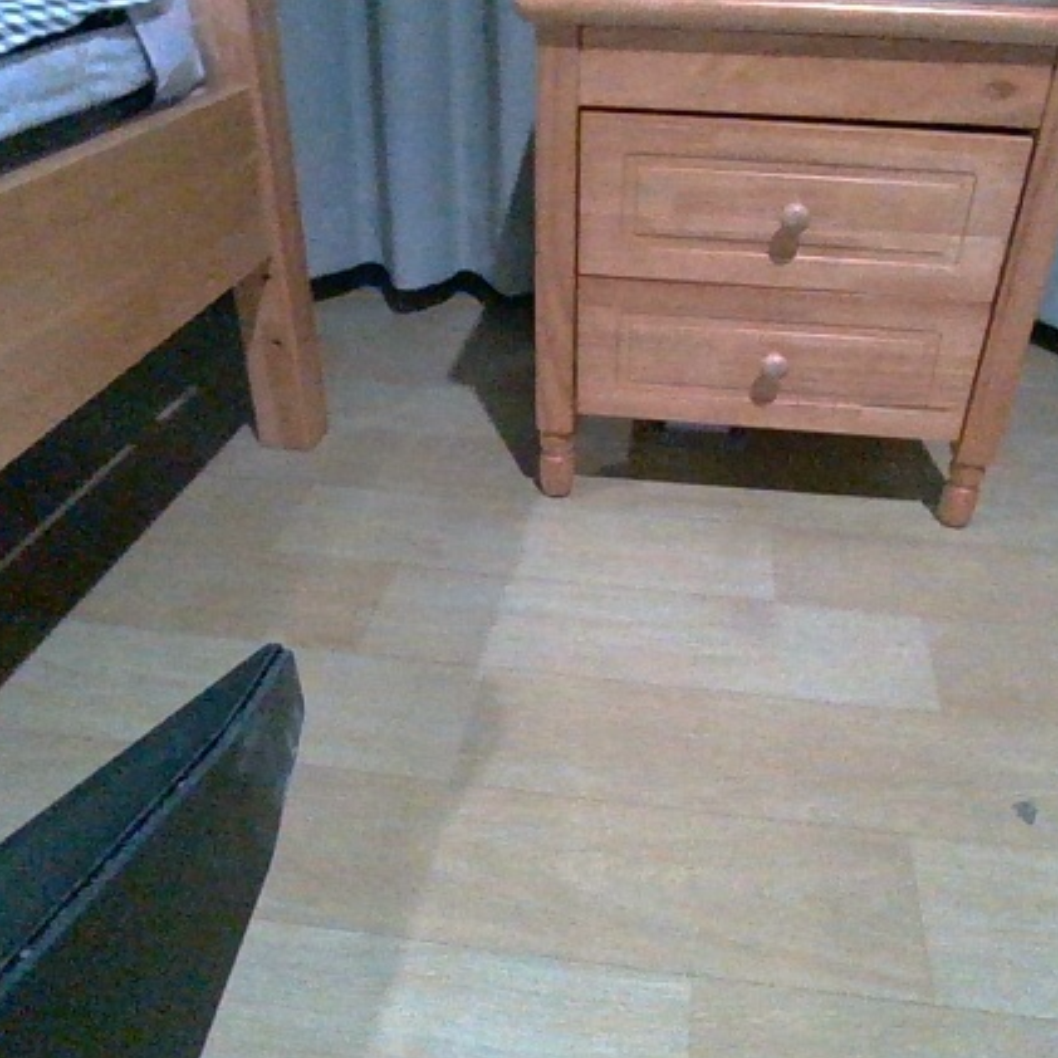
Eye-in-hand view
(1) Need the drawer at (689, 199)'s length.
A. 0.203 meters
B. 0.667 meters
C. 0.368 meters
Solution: C
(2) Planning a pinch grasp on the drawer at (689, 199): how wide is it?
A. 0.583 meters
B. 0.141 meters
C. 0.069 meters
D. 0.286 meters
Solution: B
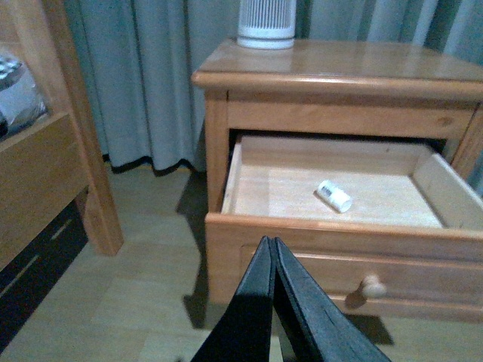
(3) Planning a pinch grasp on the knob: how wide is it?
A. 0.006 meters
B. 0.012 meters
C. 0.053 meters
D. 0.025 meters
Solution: D
